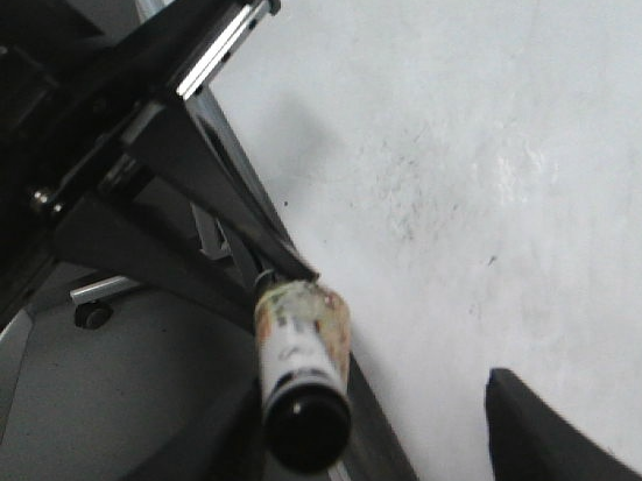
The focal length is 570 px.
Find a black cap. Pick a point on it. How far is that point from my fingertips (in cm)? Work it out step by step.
Where the fingertips would meet: at (380, 410), depth ≈ 11.7 cm
Black cap: at (309, 422), depth ≈ 9.0 cm
Forward = object depth − fingertip depth = 9.0 − 11.7 = -2.7 cm
Right of the fingertips ≈ -1.1 cm
Down from the fingertips ≈ -0.5 cm
Straight-line distance = √(forward² + right² + down²) = √((-2.7)² + (-1.1)² + (-0.5)²) = 3.0 cm
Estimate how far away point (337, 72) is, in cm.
29.2
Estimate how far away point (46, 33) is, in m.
0.169
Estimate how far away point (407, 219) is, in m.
0.246
